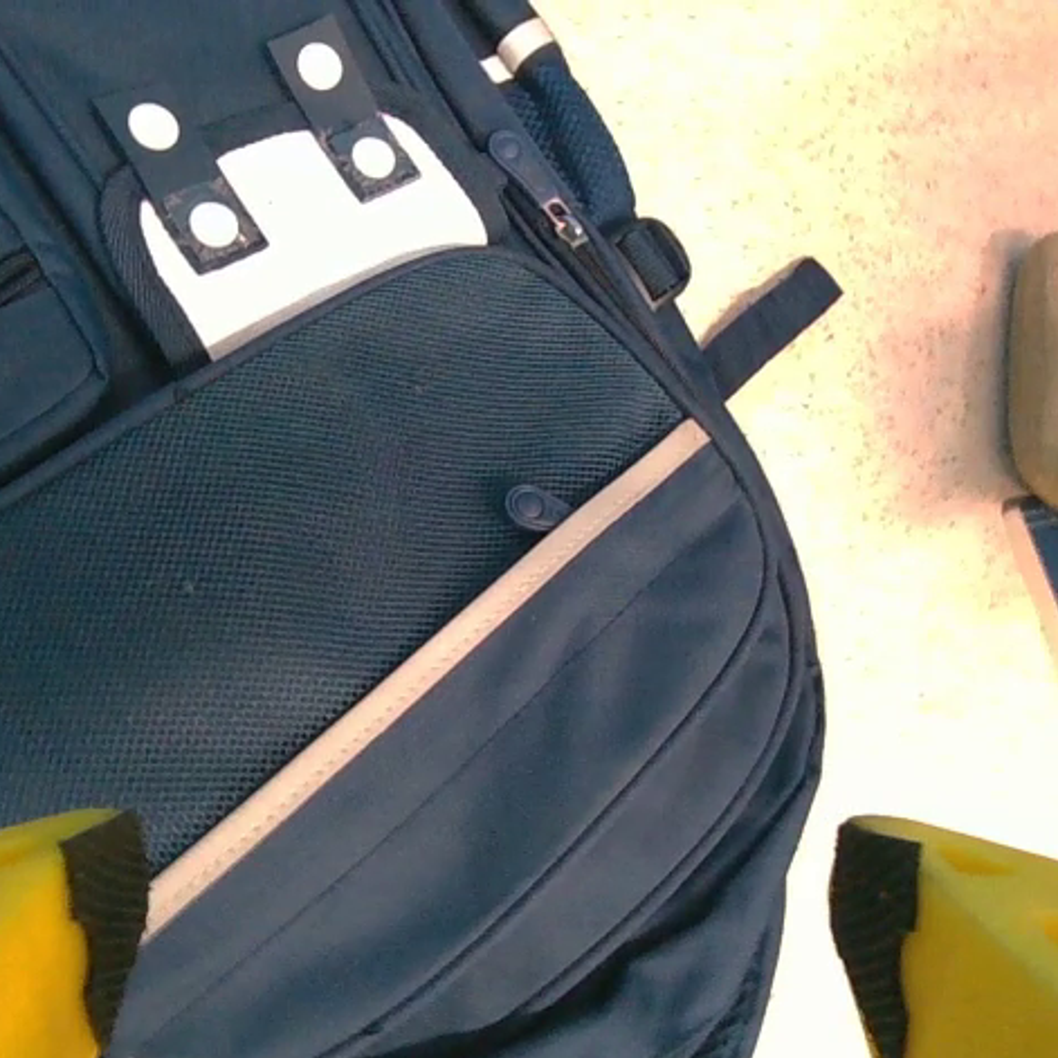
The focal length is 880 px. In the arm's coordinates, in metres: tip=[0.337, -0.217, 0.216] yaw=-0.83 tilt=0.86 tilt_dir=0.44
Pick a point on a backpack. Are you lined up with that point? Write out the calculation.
Backpack: pixel (560, 764)
Spot straight below the gripper: (307, 850)
Error right in the image: about 0.067 m
Error up in the image: about 0.023 m
Image right, in the arm's axes = (cos(yaw), sin(yaw)) = (cos(-0.83), sin(-0.83)) = (0.675, -0.738)
Image up, in the arm's axes = (-sin(yaw), cos(yaw)) = (0.738, 0.675)
Move = error right * image right + error up * image up = 0.067 * (0.675, -0.738) + 0.023 * (0.738, 0.675) = (0.062, -0.034) m
Goal = tip + move = (0.337, -0.217) + (0.062, -0.034) = (0.399, -0.251) m
Length of the move = sqrt(0.062^2 + (-0.034)^2) = 0.071 m
Lined up (within 0.02 m)? 0.071 >= 0.02, so no
